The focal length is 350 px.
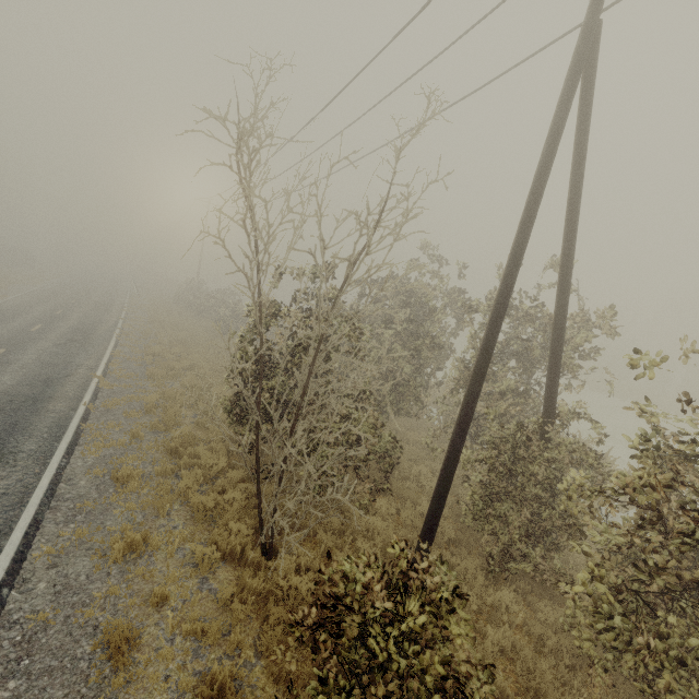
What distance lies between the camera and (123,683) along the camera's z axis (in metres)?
4.59

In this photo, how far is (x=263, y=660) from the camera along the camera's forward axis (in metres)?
5.29

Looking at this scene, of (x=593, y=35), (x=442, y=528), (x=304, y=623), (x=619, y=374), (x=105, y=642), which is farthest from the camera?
(x=619, y=374)

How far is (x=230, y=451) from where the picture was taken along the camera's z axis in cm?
1076

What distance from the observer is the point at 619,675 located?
19.4 ft

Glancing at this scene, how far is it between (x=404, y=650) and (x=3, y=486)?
870cm

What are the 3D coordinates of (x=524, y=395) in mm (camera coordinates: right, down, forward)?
(5227, 1384, 10422)

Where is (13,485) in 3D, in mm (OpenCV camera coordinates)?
(-7173, 2904, 7465)

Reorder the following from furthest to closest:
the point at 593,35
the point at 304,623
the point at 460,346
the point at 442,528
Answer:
the point at 460,346
the point at 442,528
the point at 593,35
the point at 304,623

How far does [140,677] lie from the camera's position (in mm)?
4711

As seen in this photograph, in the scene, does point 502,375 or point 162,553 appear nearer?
point 162,553

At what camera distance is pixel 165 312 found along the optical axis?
31812 millimetres

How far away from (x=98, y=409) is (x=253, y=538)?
832 cm

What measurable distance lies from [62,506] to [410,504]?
26.3ft

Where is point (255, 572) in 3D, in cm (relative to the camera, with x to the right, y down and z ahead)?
(-184, 436, 682)

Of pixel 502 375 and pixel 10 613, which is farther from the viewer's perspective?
pixel 502 375

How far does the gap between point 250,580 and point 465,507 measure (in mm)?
5174

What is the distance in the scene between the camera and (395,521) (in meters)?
9.34

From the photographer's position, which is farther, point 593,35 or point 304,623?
point 593,35

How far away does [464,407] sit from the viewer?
6.50 meters

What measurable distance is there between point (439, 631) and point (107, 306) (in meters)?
34.6

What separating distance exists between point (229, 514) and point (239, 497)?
595 millimetres
